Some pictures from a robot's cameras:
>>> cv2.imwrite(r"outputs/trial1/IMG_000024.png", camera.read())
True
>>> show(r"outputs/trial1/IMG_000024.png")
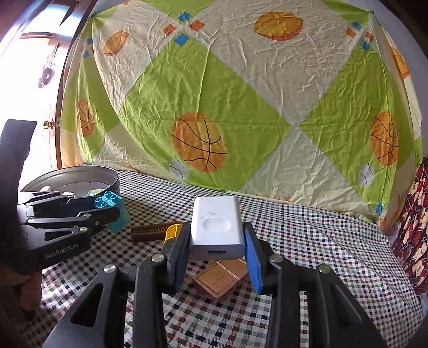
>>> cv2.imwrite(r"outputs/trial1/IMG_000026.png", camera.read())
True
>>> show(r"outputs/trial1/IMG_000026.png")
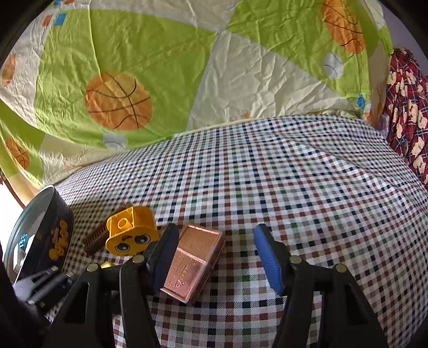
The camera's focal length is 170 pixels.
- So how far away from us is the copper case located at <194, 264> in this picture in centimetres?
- 12.6 cm
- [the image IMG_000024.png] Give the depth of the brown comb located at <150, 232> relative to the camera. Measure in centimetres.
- 23.8 cm
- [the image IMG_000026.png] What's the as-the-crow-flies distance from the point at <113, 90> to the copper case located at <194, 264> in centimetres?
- 34.2 cm
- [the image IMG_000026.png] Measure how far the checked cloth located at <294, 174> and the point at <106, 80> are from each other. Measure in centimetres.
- 38.1 cm
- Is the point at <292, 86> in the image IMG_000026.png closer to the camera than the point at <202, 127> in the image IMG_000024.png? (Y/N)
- Y
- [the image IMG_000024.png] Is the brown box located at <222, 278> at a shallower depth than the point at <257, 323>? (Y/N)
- N
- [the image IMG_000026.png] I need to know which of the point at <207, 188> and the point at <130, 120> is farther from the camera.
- The point at <130, 120>
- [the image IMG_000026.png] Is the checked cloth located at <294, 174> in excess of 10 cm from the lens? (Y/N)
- Y
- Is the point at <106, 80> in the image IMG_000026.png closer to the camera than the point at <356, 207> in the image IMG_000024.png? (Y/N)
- Y
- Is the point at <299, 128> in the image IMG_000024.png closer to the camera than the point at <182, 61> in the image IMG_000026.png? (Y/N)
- N
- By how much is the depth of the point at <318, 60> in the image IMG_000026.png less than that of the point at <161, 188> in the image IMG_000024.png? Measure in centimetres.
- 21.2 cm
